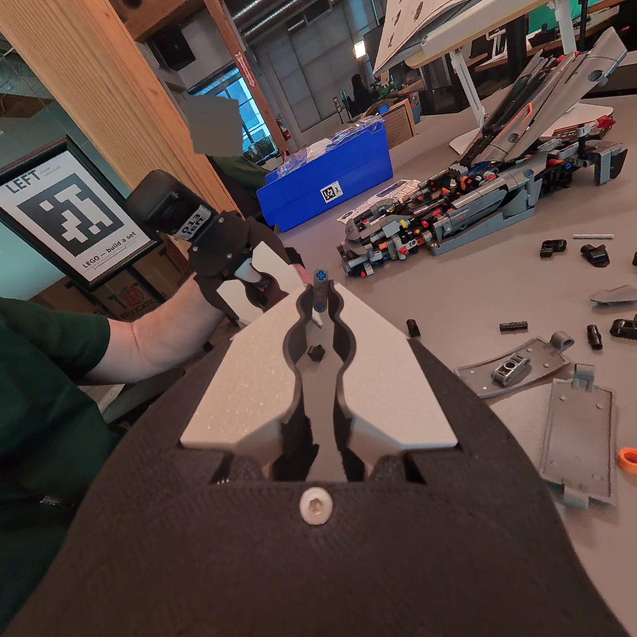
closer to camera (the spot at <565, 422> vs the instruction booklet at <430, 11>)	spot at <565, 422>
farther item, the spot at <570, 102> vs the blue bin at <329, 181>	blue bin at <329, 181>
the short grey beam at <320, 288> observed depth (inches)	5.6
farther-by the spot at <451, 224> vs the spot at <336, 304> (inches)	6.4
